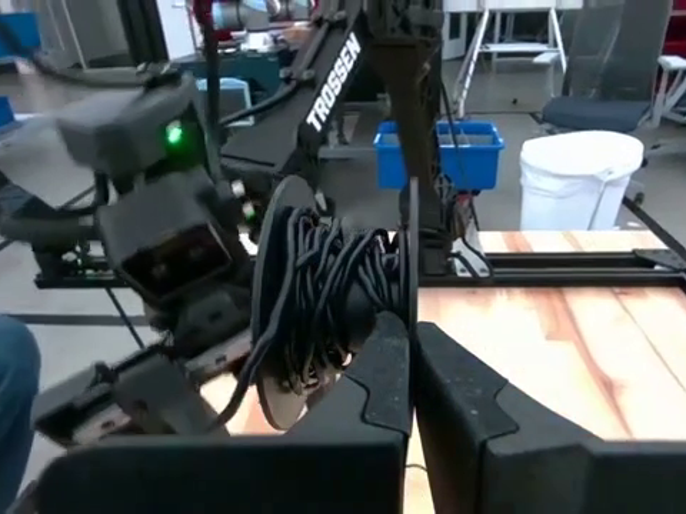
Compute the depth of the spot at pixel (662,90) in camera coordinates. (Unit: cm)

Roughly 244.1 cm.

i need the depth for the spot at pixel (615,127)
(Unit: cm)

The camera is 228.2 cm from the spot at pixel (615,127).

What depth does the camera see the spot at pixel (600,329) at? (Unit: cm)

Approximately 58.8 cm.

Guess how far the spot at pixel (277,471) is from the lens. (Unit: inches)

1.4 in.

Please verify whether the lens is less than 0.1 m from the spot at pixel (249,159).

No

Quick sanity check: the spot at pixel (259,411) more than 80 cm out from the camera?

No

